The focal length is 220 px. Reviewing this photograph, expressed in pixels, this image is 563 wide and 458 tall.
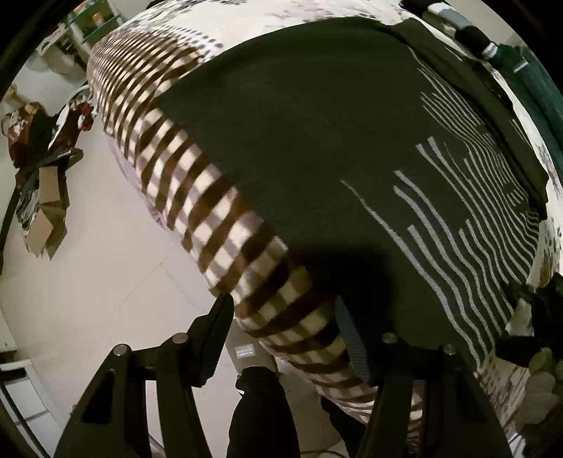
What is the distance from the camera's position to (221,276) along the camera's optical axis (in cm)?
21.9

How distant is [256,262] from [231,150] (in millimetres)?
111

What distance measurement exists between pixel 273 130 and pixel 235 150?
0.043 metres

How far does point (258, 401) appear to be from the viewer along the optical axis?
0.477 m

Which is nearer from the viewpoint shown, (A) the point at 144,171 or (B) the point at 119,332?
(A) the point at 144,171

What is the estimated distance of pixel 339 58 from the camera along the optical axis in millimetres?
215

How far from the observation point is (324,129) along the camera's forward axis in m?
0.198

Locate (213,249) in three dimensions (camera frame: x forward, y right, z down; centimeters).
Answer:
(21.7, -7.1, 1.5)

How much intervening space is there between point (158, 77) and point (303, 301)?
0.364 m

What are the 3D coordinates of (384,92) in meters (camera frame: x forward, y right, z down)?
(0.209, 0.124, -0.175)

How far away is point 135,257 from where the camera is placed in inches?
29.25

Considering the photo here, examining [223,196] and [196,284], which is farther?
[196,284]

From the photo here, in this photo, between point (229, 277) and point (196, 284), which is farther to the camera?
point (196, 284)

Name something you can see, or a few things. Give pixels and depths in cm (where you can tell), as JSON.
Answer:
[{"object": "pale tiled floor", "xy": [88, 282]}, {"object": "checked bedspread", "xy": [225, 226], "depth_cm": 20.5}, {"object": "dark green garment", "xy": [317, 148], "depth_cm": 19.6}]

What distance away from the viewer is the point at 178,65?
232mm

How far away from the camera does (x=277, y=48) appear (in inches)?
8.28

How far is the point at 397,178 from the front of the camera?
0.627 ft

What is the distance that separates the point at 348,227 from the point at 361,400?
0.205 m
